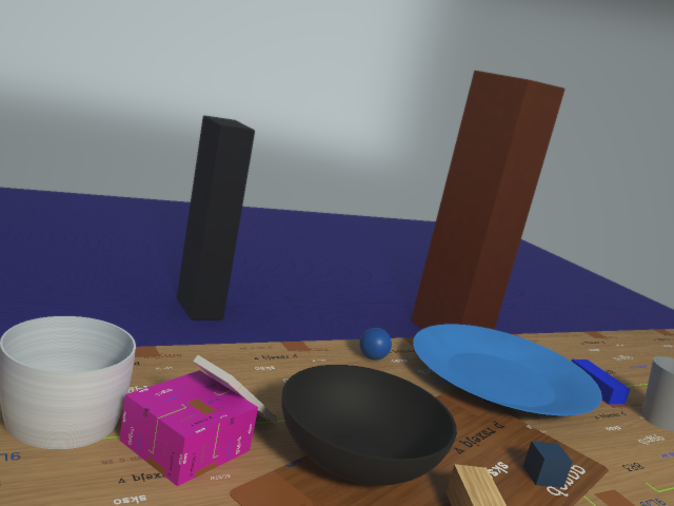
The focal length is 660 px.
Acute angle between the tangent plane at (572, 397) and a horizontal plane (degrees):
23
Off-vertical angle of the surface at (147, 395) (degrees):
90
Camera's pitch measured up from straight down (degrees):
74
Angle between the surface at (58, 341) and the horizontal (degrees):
88
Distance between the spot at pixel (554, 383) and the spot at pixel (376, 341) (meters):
0.263
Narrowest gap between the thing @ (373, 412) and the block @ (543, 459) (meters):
0.101
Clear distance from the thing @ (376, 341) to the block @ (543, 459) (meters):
0.231
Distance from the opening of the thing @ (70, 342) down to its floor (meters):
0.076
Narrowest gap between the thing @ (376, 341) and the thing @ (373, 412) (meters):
0.136
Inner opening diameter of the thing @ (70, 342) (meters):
0.109
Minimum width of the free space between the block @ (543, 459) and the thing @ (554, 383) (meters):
0.074
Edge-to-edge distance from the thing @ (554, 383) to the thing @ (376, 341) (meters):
0.031
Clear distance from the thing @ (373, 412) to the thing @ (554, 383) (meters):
0.110
